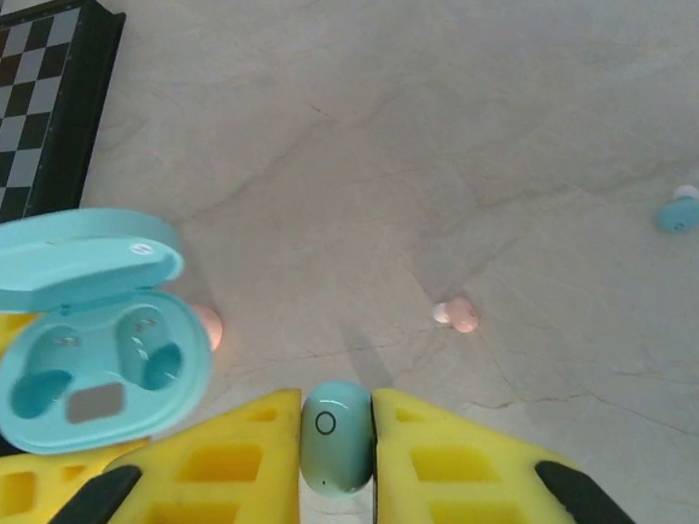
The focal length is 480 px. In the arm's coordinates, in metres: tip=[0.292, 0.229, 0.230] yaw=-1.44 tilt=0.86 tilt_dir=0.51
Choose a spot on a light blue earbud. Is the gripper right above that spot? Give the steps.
Light blue earbud: at (681, 215)
Where the gripper would land: (336, 414)
Offset right in the image ≈ 0.116 m
Offset up in the image ≈ 0.092 m
Image right, in the arm's axes = (cos(yaw), sin(yaw)) = (cos(-1.44), sin(-1.44)) = (0.130, -0.991)
Image up, in the arm's axes = (-sin(yaw), cos(yaw)) = (0.991, 0.130)
Move = offset right × image right + offset up × image up = 0.116 × (0.130, -0.991) + 0.092 × (0.991, 0.130) = (0.106, -0.103) m
Target = tip + move = (0.292, 0.229) + (0.106, -0.103) = (0.398, 0.126) m
Length of the move = √(0.106² + (-0.103)²) = 0.148 m
Lined up (within 0.02 m)? 0.148 ≥ 0.02, so no
